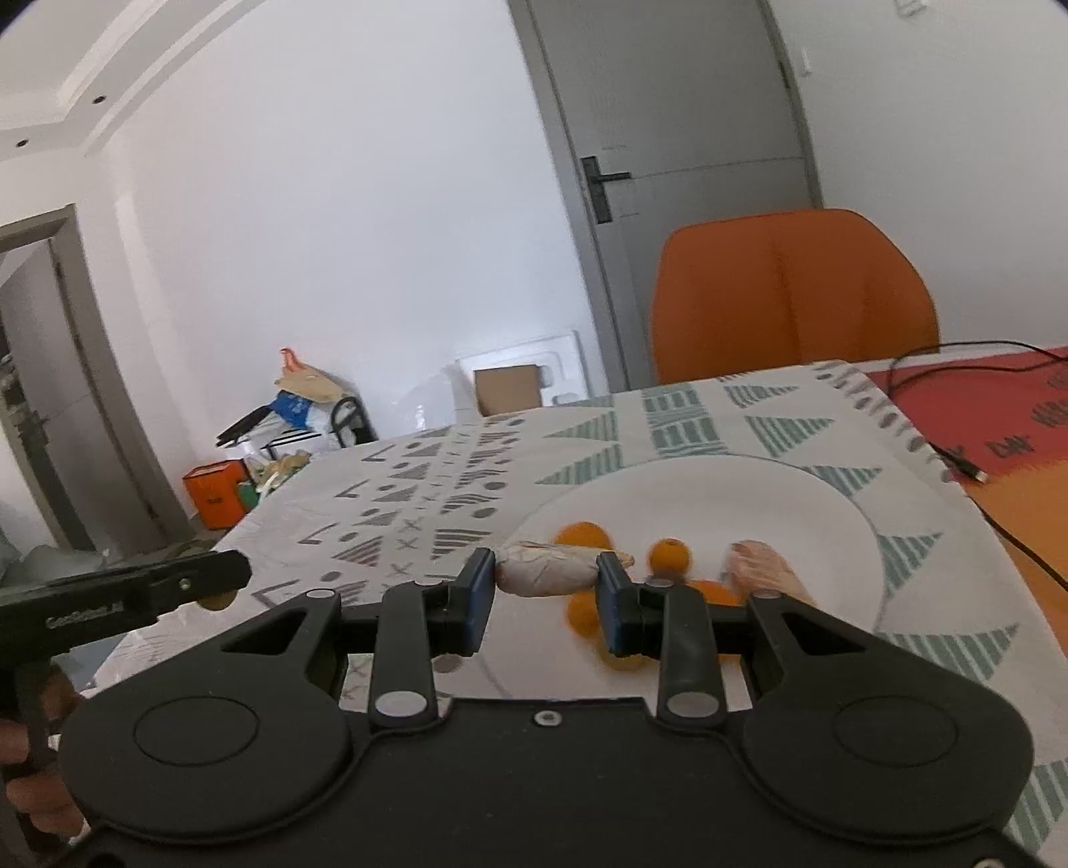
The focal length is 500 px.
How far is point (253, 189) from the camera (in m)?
1.608
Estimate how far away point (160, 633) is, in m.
0.326
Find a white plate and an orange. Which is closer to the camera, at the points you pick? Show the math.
White plate: pixel (709, 501), depth ≈ 29.4 cm
Orange: pixel (669, 555), depth ≈ 25.9 cm
Depths: 25.9 < 29.4
Closer: orange
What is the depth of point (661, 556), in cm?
26.0
